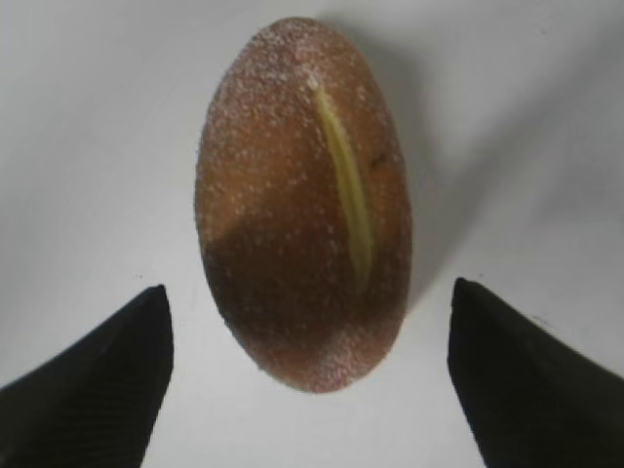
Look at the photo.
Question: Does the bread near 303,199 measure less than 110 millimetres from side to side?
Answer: yes

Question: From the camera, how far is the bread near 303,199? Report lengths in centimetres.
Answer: 11.9 centimetres

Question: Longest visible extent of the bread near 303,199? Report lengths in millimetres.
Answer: 110 millimetres

